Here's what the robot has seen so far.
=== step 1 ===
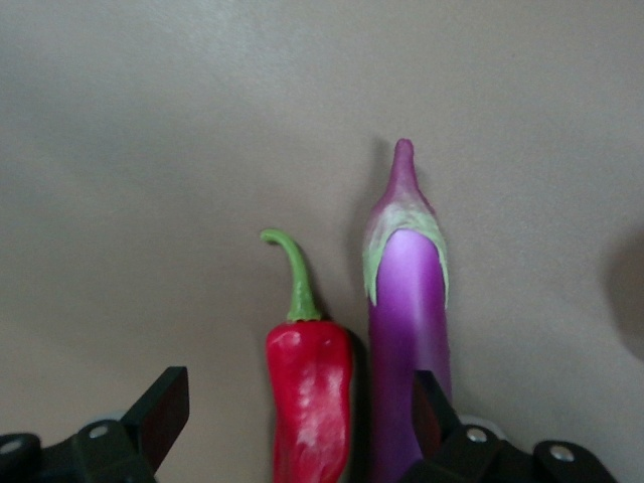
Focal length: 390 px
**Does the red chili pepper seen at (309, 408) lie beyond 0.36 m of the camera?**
no

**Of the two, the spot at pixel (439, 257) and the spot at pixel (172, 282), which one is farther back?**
the spot at pixel (172, 282)

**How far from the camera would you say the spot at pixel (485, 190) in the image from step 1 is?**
0.187 m

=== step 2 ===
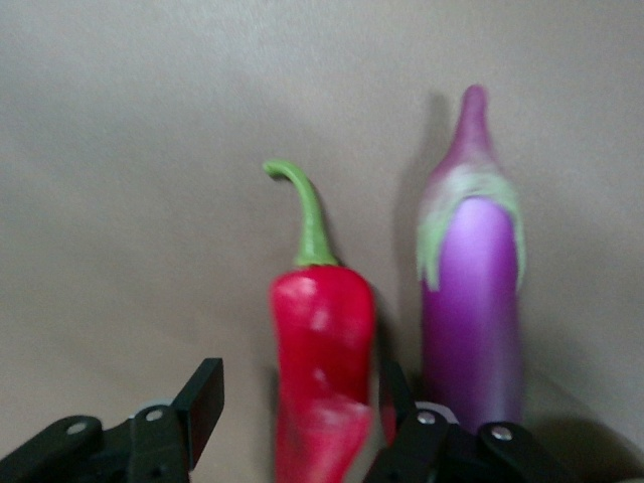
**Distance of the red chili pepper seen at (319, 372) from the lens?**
0.132 m

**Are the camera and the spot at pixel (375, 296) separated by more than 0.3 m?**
no

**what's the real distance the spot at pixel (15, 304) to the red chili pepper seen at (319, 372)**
0.160 m

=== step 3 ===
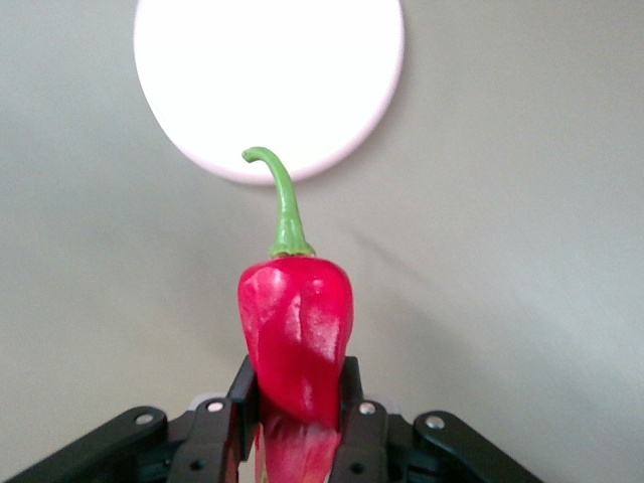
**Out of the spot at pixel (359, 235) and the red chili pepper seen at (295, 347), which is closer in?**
the red chili pepper seen at (295, 347)

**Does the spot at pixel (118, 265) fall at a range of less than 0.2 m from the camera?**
no

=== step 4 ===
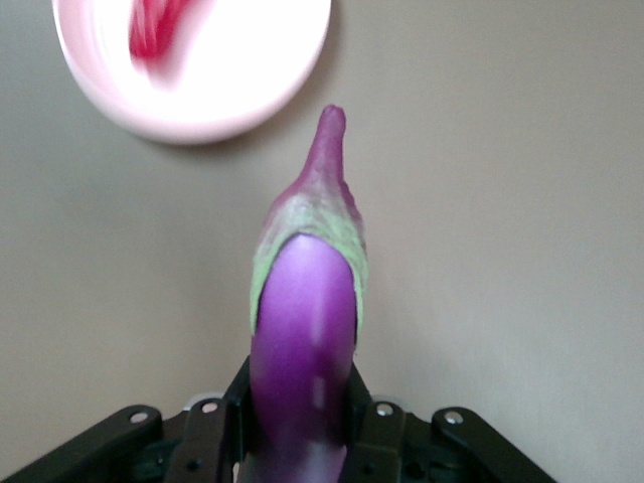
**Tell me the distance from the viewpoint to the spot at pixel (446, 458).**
0.102 m

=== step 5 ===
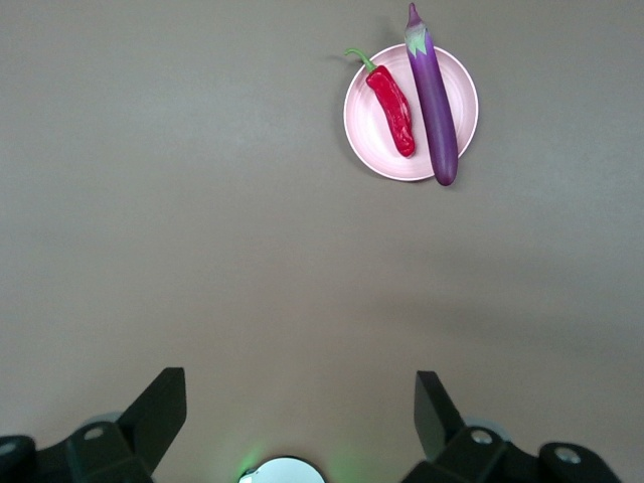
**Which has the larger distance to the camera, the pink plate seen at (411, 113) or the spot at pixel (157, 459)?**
the pink plate seen at (411, 113)

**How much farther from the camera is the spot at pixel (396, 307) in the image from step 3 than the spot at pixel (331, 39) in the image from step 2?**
0.140 m

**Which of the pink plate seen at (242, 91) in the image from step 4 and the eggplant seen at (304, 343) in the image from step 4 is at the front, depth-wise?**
the eggplant

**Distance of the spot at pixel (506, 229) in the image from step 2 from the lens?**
0.131 m

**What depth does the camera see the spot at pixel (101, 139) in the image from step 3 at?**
0.328 m

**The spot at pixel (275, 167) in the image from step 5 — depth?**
0.632 m

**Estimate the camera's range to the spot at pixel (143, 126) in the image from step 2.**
0.170 m

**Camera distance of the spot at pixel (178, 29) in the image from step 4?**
0.275 m

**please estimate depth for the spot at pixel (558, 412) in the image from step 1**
0.194 m

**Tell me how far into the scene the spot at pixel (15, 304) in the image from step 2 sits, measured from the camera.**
0.189 m

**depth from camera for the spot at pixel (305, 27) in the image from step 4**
0.268 m

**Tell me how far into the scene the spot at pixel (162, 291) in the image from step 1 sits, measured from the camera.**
0.210 m

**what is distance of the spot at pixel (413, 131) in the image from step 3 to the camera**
0.290 m

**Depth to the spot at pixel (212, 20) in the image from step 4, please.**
0.279 m

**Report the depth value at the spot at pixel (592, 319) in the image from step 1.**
0.188 m

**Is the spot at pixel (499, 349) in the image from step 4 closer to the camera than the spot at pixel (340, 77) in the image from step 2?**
no

